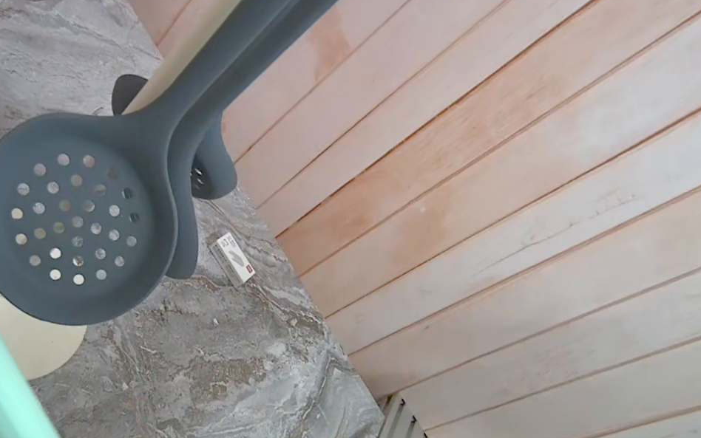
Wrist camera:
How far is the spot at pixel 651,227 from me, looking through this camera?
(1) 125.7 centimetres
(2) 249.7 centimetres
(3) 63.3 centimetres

3

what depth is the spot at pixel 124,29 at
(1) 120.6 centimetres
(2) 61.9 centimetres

2

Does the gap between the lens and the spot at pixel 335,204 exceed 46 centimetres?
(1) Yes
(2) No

1

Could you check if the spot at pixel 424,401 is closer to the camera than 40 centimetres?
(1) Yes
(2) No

2

